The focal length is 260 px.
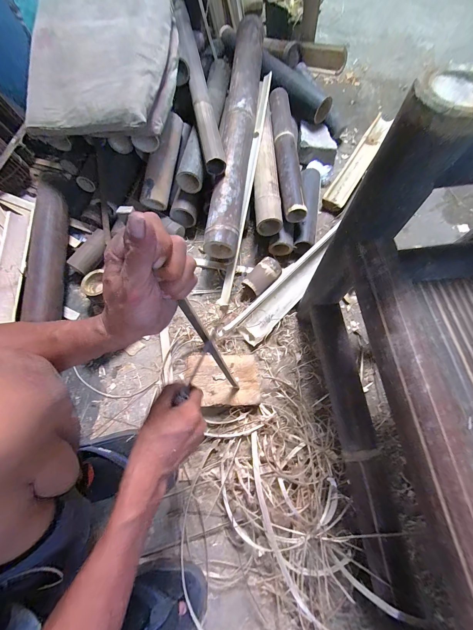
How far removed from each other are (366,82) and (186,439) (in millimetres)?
1376

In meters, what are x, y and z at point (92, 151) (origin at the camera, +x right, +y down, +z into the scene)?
(-0.406, -0.461, 0.732)

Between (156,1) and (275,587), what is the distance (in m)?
1.259

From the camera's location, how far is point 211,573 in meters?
0.495

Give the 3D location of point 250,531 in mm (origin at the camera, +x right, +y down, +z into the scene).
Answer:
(28, 430, 517)

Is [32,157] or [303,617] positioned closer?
[303,617]

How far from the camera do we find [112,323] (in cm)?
24.6

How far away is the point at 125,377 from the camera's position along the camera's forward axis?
62.3 centimetres

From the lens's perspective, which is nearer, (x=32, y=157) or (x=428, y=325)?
(x=428, y=325)

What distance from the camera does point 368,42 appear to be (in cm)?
106.7

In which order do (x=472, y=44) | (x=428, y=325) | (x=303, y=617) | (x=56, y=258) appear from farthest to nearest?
(x=472, y=44) → (x=56, y=258) → (x=303, y=617) → (x=428, y=325)

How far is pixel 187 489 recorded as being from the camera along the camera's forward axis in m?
0.544

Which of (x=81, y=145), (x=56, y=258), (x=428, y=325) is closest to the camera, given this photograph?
(x=428, y=325)

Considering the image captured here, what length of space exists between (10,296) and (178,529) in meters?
0.622

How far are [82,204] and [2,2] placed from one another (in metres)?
0.415

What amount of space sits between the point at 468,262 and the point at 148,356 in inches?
24.84

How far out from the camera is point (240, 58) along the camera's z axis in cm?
75.6

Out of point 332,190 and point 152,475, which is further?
point 332,190

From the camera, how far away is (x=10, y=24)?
1.990ft

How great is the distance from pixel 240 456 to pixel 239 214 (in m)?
0.573

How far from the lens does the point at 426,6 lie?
1.141 meters

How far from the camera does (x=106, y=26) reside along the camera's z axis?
0.577 metres

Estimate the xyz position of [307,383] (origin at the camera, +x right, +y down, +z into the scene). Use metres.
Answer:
(0.169, 0.165, 0.624)
